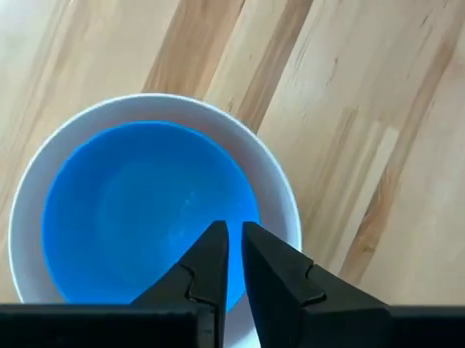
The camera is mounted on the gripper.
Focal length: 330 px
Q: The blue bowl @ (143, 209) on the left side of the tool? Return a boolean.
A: true
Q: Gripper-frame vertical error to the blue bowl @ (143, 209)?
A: 3.4 centimetres down
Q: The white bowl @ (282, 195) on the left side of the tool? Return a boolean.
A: false
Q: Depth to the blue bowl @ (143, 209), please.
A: approximately 21.4 centimetres
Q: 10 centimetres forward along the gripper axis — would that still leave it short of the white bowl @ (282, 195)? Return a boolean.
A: false
